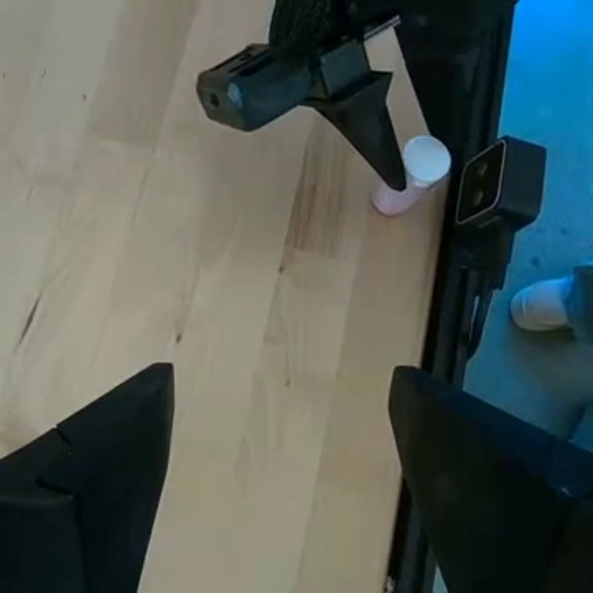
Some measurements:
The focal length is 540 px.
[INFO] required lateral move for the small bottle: right
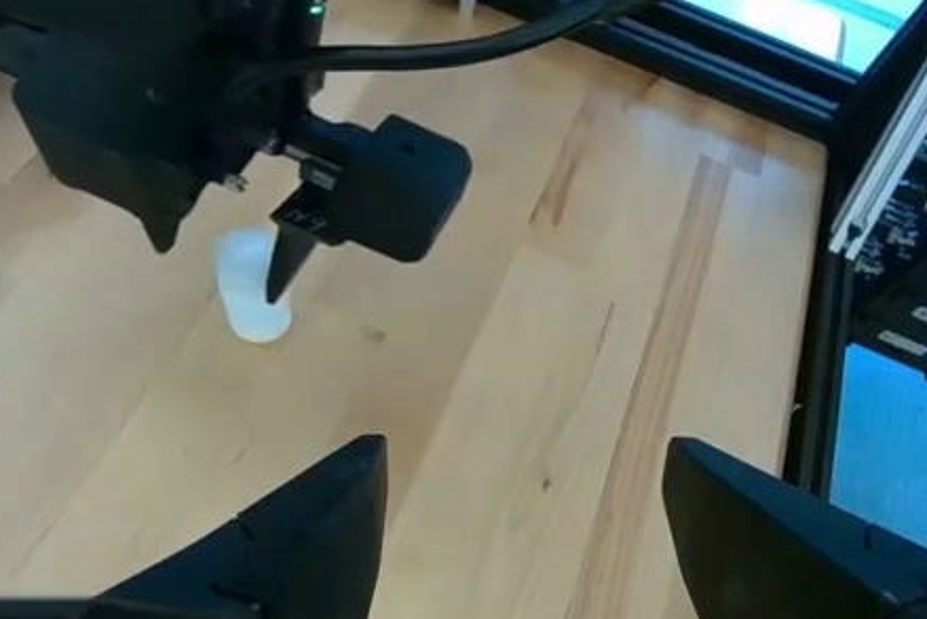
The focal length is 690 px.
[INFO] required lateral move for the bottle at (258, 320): left
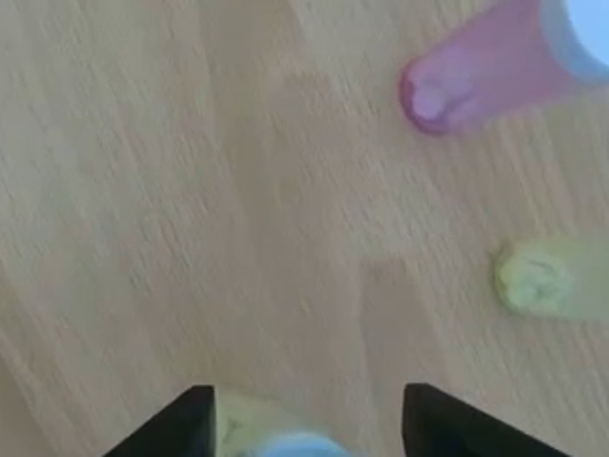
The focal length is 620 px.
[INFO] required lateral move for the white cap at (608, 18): right
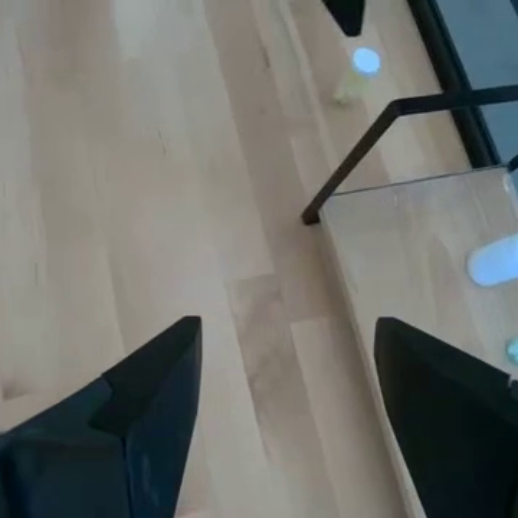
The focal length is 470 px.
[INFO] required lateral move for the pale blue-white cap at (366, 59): right
